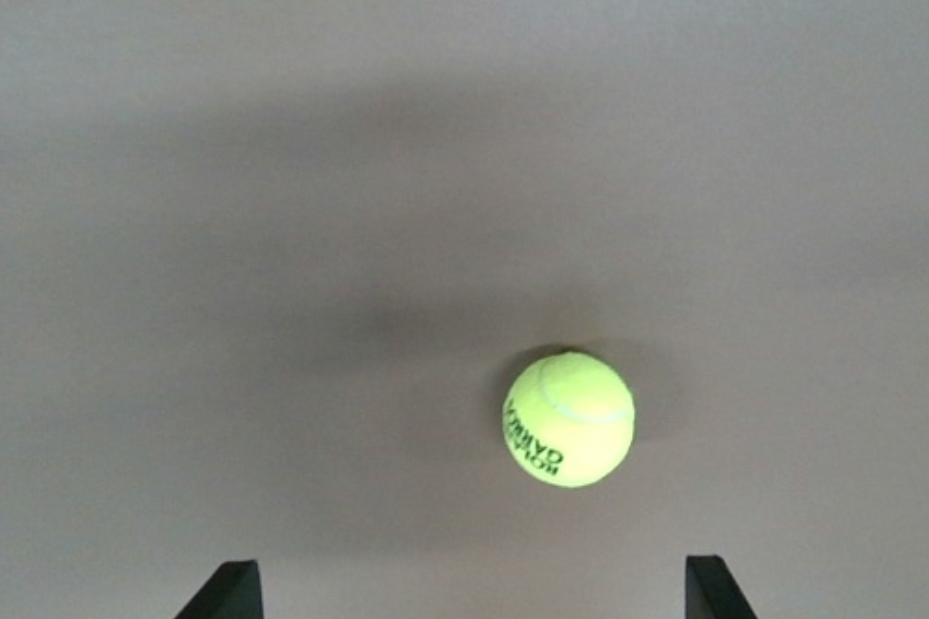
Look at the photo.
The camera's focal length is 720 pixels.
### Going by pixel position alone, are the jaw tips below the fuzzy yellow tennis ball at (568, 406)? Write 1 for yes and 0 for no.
1

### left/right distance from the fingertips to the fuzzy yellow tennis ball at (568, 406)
35 mm to the right

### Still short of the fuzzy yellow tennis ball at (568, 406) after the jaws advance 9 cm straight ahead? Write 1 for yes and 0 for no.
1

